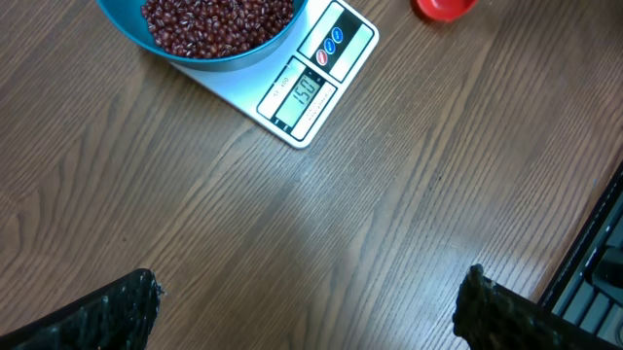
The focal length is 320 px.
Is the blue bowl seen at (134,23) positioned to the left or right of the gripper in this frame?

left

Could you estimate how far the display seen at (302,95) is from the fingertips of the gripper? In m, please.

0.246

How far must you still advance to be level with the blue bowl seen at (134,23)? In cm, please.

21.2

